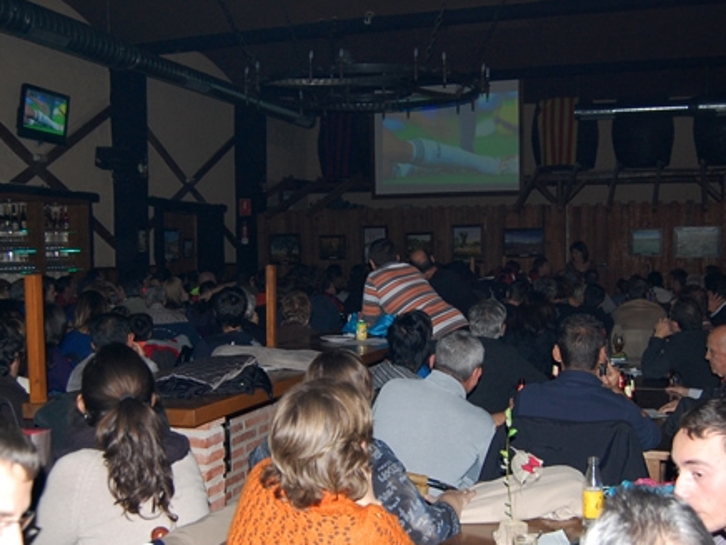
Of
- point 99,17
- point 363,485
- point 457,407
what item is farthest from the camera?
point 99,17

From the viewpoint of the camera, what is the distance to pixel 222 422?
441 centimetres

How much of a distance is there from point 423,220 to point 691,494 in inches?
561

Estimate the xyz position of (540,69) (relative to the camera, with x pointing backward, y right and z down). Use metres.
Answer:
(-13.73, 2.99, -3.42)

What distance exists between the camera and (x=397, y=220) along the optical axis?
637 inches

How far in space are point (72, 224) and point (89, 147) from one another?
1.21 meters

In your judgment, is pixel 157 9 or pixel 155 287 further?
pixel 157 9

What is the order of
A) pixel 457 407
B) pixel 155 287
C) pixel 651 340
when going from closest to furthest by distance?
1. pixel 457 407
2. pixel 651 340
3. pixel 155 287

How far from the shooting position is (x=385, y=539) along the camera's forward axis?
1.97 meters

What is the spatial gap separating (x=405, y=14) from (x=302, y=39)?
6.47 ft

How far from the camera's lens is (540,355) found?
6.03 metres

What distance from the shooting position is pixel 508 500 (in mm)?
2725

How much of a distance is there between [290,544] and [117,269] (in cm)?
1115

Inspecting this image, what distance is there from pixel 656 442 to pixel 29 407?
9.71 feet

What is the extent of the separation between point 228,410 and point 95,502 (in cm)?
174

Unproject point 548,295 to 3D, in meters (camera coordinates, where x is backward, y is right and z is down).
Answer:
(-7.83, 1.77, 0.22)

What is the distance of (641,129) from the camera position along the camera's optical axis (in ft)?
45.1

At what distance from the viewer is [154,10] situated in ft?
36.7

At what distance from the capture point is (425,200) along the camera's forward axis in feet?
56.6

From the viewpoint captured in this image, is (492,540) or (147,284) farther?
(147,284)

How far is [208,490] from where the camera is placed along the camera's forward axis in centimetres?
434

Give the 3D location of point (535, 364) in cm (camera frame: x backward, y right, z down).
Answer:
(-601, 126, 67)

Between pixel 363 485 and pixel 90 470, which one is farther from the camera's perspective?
pixel 90 470
